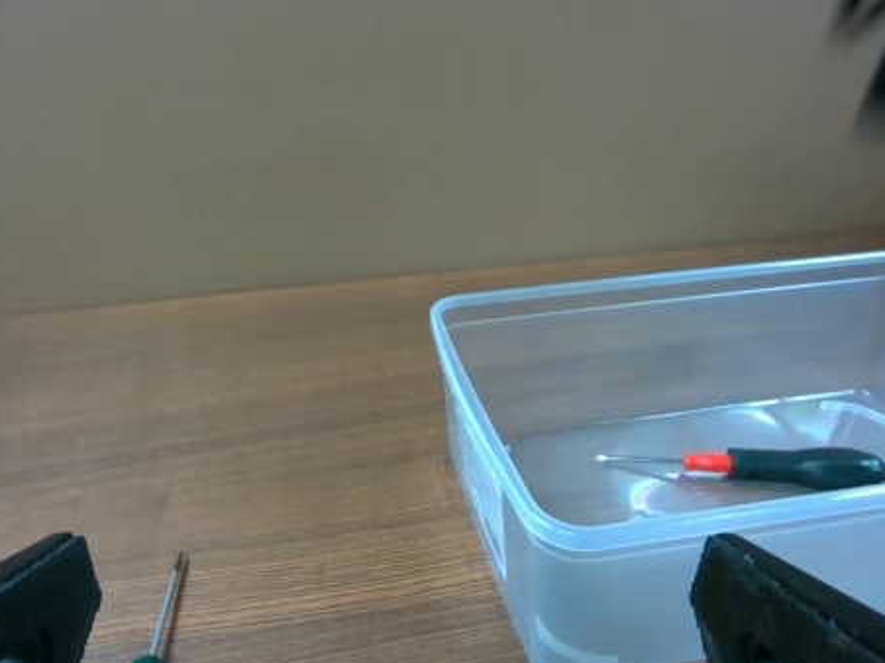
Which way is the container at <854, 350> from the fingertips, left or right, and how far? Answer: Right by 0.284 m.
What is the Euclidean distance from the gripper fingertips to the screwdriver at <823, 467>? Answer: 0.335 m.
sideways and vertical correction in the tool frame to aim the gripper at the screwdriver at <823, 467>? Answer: Right by 0.227 m; down by 0.139 m.
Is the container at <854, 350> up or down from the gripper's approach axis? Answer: Down.
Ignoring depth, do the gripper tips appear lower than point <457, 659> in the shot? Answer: No.
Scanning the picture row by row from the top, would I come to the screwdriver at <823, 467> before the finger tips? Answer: Yes.
